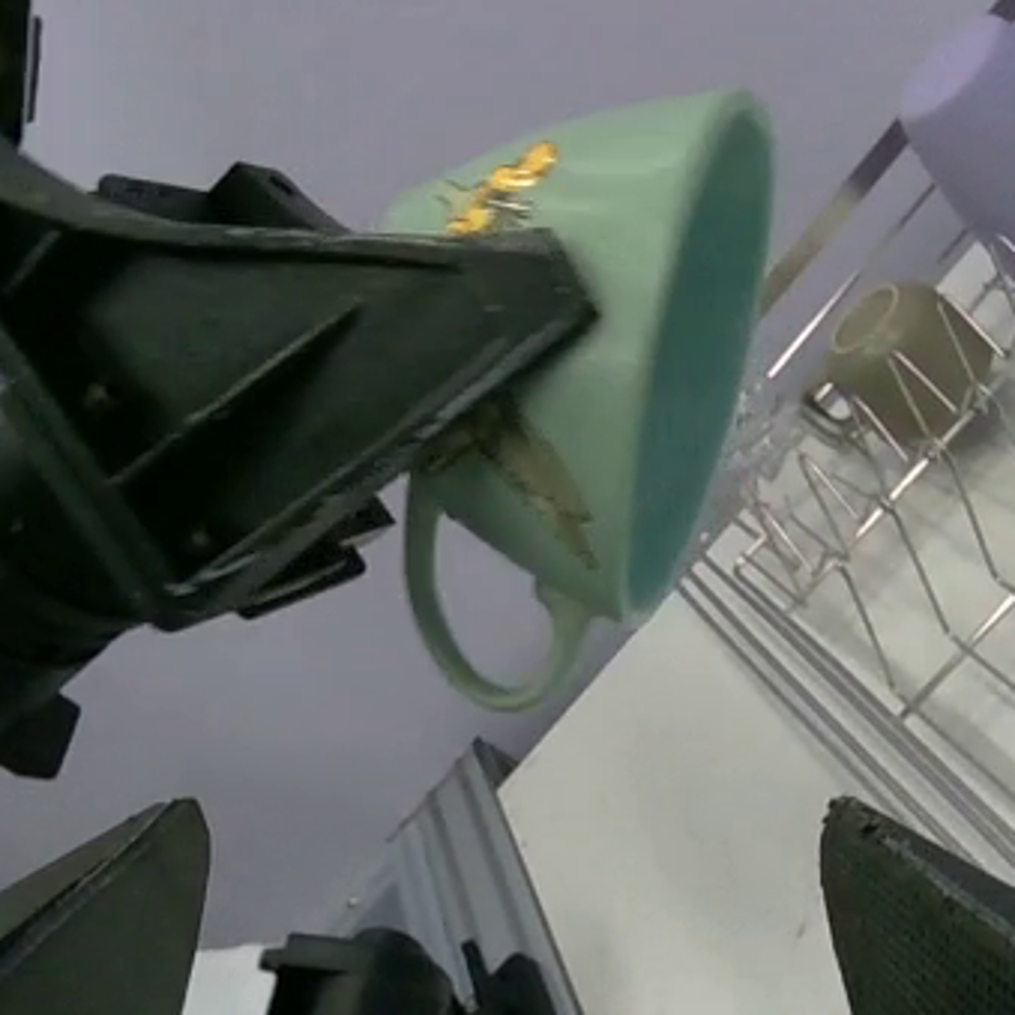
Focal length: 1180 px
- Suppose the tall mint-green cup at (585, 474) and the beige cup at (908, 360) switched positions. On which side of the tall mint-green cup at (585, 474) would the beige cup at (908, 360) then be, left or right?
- left
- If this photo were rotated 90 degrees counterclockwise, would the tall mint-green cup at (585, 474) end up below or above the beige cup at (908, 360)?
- below
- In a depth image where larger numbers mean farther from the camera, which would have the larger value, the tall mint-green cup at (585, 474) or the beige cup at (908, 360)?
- the beige cup
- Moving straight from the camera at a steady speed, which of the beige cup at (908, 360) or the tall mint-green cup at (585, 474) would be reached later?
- the beige cup
